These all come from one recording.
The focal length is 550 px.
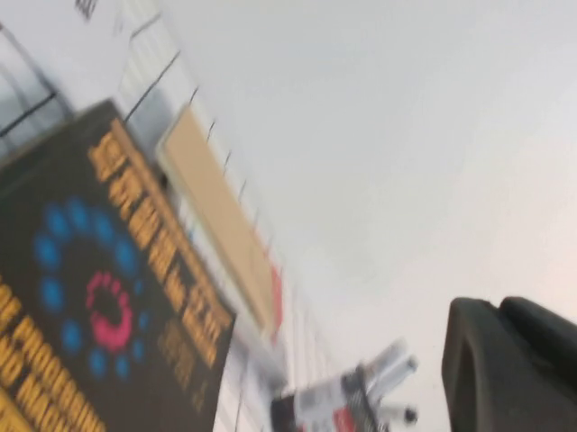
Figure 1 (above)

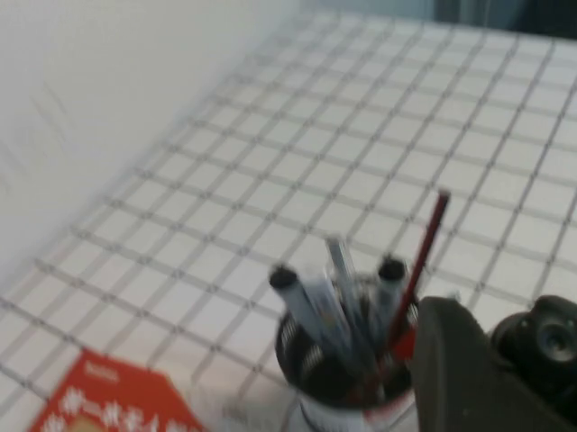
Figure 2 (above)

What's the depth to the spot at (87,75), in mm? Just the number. 589
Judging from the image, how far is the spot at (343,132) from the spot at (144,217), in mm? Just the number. 252
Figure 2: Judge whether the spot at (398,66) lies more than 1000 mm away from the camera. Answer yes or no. No.
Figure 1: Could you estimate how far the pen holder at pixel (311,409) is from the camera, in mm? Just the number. 544
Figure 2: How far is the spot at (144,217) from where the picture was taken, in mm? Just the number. 620
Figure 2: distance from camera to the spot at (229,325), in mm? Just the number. 492
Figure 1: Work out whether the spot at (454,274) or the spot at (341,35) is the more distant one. spot at (454,274)
